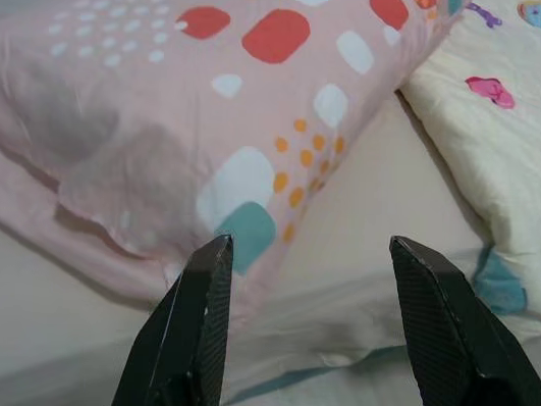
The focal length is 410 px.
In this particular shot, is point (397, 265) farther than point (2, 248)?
No

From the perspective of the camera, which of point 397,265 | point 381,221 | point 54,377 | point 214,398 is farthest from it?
point 381,221

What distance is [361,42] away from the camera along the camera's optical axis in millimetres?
394

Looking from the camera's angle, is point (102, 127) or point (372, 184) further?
point (372, 184)

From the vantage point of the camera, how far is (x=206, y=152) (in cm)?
31.2

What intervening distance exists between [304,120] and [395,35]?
16.9 cm

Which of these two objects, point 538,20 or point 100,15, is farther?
point 538,20

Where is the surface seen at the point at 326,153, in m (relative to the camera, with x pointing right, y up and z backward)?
(0.048, 0.043, -0.354)

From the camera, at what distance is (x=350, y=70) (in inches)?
14.92

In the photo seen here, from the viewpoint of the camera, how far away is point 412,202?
46.0 centimetres

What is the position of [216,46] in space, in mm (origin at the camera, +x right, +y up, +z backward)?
(-47, 135, -354)

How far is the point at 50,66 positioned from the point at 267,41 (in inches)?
7.40

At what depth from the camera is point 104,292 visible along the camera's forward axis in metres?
0.371

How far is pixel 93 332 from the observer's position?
357 mm

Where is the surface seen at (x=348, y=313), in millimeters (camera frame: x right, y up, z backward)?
(78, -111, -415)

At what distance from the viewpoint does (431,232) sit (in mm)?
443

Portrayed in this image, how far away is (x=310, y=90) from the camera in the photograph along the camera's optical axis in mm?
354

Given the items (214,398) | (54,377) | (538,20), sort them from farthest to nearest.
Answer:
(538,20) → (54,377) → (214,398)

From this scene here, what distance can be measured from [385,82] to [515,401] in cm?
39.4

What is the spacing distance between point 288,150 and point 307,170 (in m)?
0.023

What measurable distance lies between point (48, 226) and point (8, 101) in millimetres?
117

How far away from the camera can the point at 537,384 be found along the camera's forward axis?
0.217ft

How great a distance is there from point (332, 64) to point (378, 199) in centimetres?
15.9
